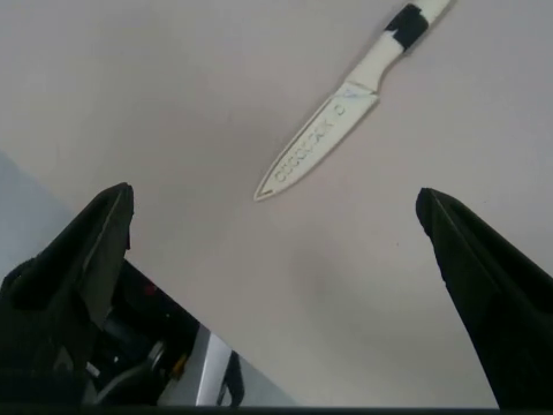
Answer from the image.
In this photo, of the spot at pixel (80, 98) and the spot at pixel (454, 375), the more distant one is the spot at pixel (80, 98).
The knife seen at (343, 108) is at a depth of 29.7 centimetres.
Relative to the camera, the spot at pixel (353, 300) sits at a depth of 27.5 centimetres.
